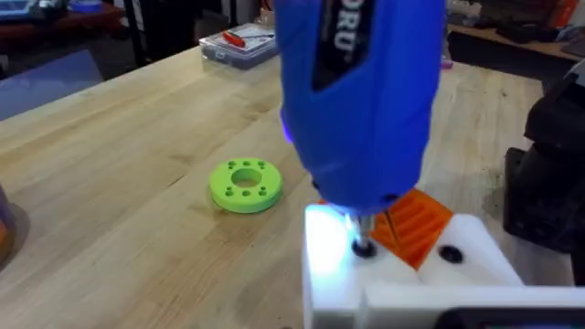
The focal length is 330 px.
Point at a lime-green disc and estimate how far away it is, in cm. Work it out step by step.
Position in the image: (247, 178)
Edges: (209, 185), (281, 185)
Size in pixels = 281 - 209 = 72 px
True size ≈ 8.6 cm
Depth = focal length * true size / size in pixels = 330 * 8.6 / 72 = 39.4 cm
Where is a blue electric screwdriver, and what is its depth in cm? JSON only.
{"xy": [360, 46], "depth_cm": 6.4}
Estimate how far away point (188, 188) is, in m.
0.417
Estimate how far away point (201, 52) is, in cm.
76.5
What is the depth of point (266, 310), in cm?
29.8
